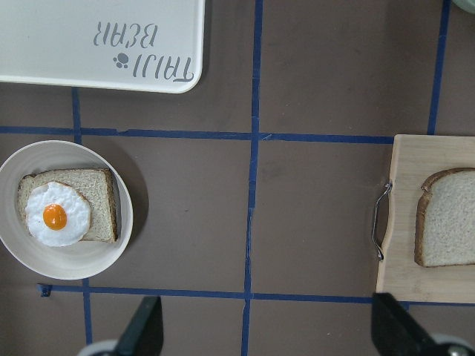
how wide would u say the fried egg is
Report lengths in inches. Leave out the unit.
4

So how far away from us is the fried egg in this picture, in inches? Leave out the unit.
18

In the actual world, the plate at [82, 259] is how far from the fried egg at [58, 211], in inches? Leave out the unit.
3

